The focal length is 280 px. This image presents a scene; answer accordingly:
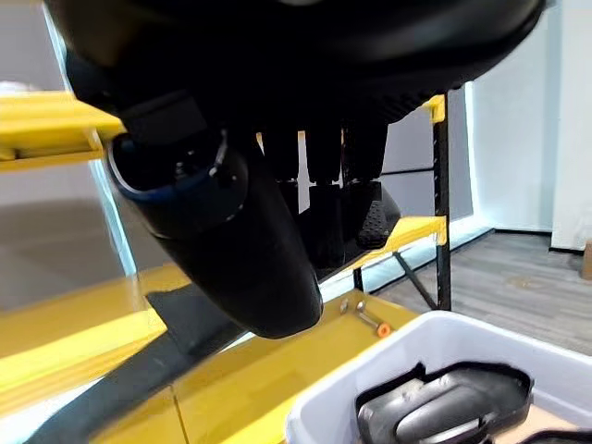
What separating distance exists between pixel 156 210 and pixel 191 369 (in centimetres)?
11.4

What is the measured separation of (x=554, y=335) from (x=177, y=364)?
5.481 ft

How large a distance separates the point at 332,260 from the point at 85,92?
0.086 meters

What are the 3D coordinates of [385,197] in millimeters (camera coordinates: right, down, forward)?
(44, -16, 135)

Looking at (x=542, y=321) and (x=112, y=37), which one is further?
(x=542, y=321)

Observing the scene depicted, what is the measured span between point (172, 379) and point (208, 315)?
44 millimetres

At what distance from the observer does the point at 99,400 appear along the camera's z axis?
15.7 centimetres

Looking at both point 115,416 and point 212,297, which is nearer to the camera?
point 212,297

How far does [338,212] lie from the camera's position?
0.112m

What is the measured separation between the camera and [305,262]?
8.6 cm

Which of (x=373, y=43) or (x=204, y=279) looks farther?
(x=204, y=279)

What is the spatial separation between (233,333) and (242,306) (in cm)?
5.6

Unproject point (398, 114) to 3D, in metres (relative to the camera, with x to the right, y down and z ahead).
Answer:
(0.026, -0.030, 0.071)

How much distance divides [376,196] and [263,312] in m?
0.072

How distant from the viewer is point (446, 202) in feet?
2.859

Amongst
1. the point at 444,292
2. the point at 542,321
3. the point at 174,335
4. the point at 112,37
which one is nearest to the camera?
the point at 112,37

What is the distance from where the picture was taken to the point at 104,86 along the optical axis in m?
0.050

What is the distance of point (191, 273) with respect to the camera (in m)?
0.071

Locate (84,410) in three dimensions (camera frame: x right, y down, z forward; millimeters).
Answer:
(-119, 102, 159)

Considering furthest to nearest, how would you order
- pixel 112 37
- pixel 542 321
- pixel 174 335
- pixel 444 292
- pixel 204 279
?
pixel 542 321, pixel 444 292, pixel 174 335, pixel 204 279, pixel 112 37

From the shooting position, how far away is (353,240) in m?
0.120

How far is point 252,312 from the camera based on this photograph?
81 mm

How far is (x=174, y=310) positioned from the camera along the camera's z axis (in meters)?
0.135
